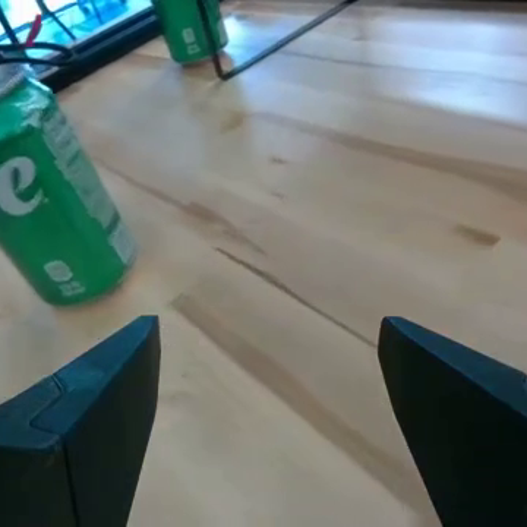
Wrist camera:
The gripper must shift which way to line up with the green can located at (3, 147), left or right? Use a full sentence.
To grasp the green can located at (3, 147), the jaws have to slide left.
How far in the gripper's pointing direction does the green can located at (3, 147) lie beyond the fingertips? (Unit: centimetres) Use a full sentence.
Ignoring sideways offset, the green can located at (3, 147) is ahead of the fingertips along the approach axis by 11.5 cm.
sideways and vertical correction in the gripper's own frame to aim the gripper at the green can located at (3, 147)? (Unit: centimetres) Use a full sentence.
The alignment correction needed for the green can located at (3, 147) in the gripper frame is 11.3 cm to the left and 3.0 cm up.
